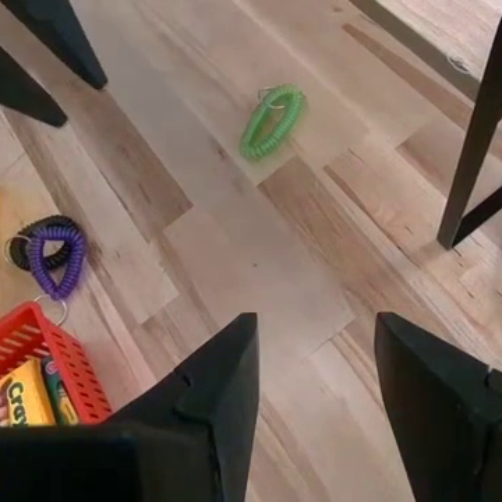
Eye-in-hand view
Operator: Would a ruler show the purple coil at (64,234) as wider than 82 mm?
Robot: No.
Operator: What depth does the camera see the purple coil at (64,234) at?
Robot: About 32.9 cm.
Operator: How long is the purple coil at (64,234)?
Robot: About 5.4 cm.
